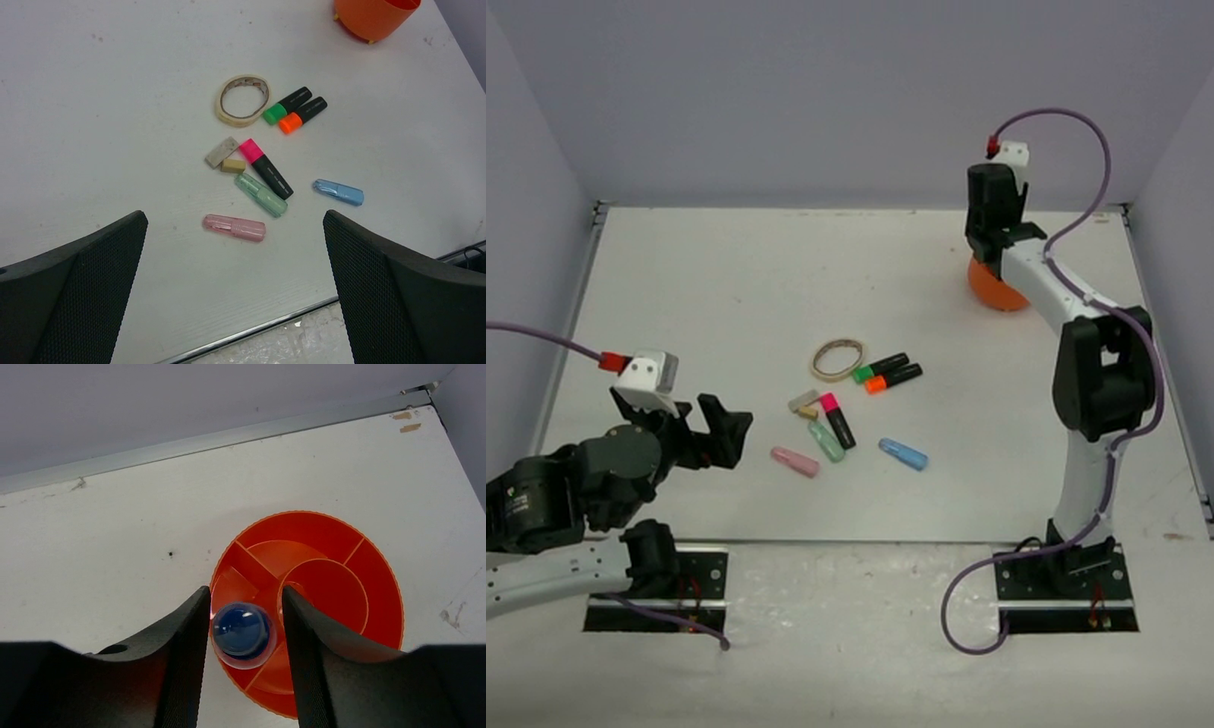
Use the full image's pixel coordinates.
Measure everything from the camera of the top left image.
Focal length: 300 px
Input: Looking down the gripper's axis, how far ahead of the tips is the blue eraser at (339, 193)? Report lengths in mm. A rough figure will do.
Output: 215 millimetres.
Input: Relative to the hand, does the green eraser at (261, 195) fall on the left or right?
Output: Right.
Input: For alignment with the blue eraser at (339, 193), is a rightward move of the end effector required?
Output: Yes.
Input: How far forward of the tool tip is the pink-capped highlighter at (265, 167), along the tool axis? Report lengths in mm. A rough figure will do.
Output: 227 millimetres.
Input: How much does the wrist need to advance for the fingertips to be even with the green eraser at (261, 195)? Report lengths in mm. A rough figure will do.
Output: 190 millimetres.
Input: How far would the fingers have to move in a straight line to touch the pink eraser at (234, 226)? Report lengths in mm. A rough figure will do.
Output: 252 millimetres.
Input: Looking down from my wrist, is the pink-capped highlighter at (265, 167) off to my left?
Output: No.
